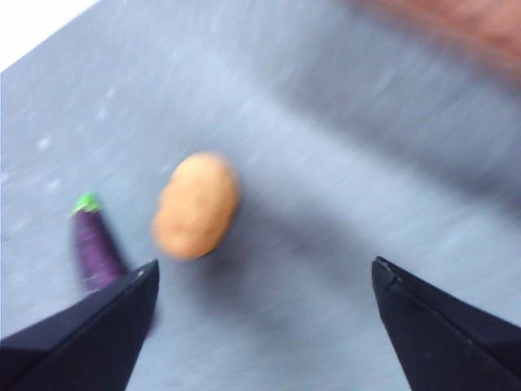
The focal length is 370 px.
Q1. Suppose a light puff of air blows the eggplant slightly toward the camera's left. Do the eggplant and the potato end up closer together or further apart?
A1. further apart

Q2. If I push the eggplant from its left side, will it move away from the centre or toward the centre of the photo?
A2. toward the centre

